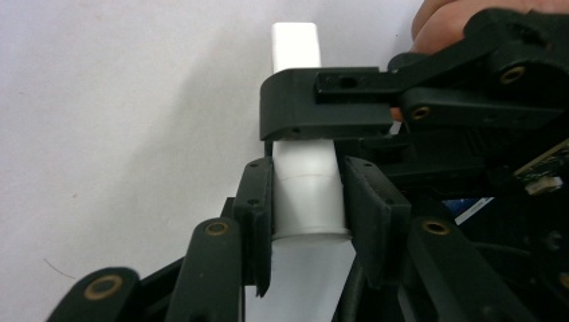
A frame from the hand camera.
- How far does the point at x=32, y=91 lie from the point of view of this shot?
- 132 millimeters
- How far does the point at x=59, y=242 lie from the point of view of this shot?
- 124 millimeters
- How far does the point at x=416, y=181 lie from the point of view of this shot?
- 120 millimeters
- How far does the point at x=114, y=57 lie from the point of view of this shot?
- 148 millimeters
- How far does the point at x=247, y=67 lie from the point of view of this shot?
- 173 millimeters
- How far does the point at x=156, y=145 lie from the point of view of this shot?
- 146 millimeters
